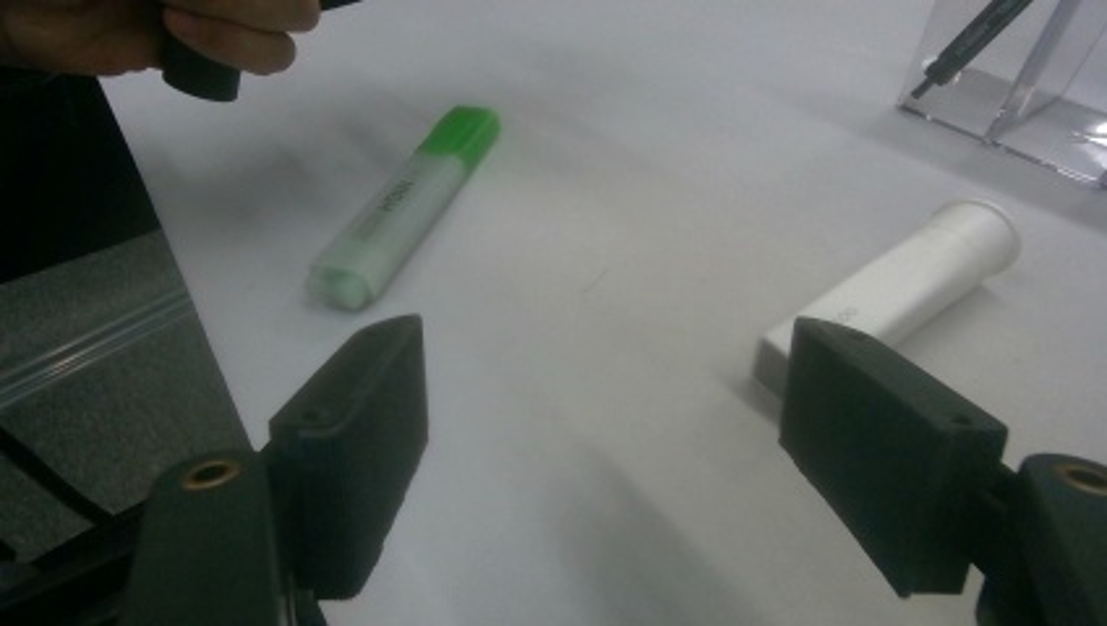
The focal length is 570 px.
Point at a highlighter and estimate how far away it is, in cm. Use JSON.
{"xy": [356, 267], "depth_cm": 18.8}
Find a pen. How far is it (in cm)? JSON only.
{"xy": [954, 58], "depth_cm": 22.9}
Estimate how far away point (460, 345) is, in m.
0.180
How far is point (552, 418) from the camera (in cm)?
16.0
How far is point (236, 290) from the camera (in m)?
0.205
